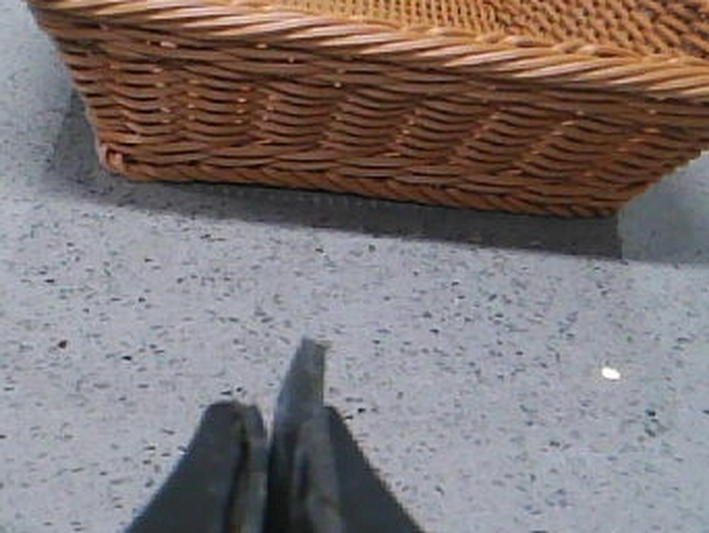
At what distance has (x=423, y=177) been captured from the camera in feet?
1.05

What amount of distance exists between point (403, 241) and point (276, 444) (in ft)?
0.64

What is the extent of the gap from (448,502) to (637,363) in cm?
8.5

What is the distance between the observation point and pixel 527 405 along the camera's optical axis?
0.25 meters

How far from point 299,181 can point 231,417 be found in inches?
8.26

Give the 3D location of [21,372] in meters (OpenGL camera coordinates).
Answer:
(-0.075, -0.024, -0.225)

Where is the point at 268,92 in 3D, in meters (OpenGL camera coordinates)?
(-0.024, 0.049, -0.283)

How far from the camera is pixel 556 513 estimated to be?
0.22 metres

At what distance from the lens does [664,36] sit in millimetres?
380

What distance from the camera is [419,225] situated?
323 millimetres

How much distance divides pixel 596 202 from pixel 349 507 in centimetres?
26.4

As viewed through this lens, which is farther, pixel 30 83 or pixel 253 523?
pixel 30 83

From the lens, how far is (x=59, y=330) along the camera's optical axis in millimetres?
241

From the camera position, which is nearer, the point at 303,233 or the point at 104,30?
the point at 104,30

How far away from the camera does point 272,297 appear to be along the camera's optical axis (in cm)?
27.1

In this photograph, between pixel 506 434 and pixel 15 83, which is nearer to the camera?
pixel 506 434

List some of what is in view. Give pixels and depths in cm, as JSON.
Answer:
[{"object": "brown basket", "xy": [384, 25], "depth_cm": 27.0}]

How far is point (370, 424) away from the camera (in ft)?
0.76
